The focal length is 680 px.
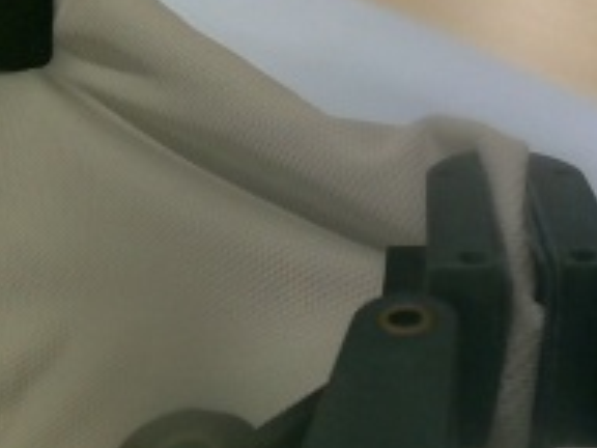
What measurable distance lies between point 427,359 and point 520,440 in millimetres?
29

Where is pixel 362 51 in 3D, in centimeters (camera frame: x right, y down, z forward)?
(3.1, -8.4, 32.5)

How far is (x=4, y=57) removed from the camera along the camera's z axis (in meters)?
0.162

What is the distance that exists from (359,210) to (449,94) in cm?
17.7

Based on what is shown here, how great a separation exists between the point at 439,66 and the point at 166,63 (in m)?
0.180

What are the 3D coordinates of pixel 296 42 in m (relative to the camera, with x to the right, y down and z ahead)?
(0.000, -0.092, 0.344)

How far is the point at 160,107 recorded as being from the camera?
0.158 m

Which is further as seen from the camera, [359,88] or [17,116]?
[359,88]

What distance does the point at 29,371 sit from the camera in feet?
0.559

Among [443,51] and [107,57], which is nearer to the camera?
[107,57]

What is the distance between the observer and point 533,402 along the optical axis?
8.0 cm

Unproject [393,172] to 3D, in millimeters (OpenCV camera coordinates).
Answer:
(18, -10, 125)

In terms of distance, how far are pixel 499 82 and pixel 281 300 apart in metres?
0.188

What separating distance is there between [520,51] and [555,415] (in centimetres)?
28.3

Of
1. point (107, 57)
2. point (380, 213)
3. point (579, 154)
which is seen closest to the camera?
point (380, 213)

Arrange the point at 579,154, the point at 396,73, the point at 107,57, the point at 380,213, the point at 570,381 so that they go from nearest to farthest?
1. the point at 570,381
2. the point at 380,213
3. the point at 107,57
4. the point at 579,154
5. the point at 396,73

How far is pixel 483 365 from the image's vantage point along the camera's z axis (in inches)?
2.98

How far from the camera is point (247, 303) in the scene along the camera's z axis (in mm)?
144

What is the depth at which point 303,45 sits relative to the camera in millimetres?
340

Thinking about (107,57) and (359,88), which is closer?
(107,57)

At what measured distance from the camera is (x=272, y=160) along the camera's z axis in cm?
14.1

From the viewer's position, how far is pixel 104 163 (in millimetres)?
167

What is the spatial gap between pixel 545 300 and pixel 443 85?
23.2cm
